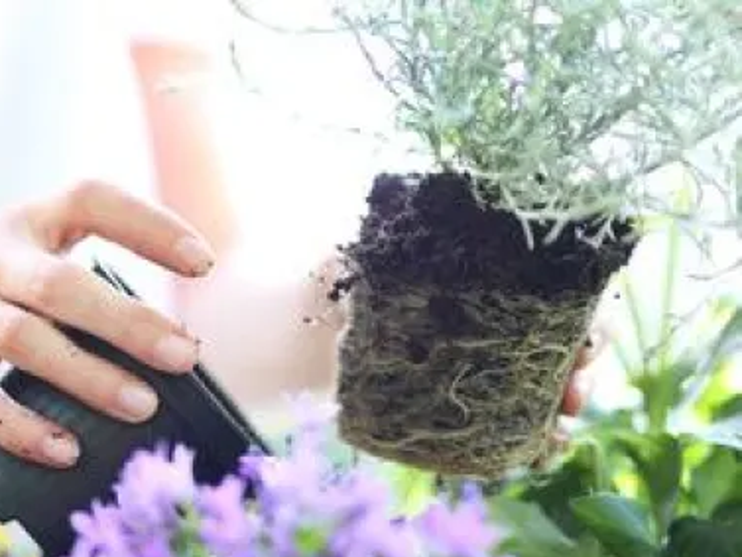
In this picture, how far from the camera is the black plastic pot at pixel (99, 445)?
Answer:
Around 37.0 inches.
Ignore everything else; how wide is the soil on pot at pixel (461, 327)?
Answer:
Around 4.0 inches.
Range to the soil on pot at pixel (461, 327)?
Answer:
Around 39.4 inches.
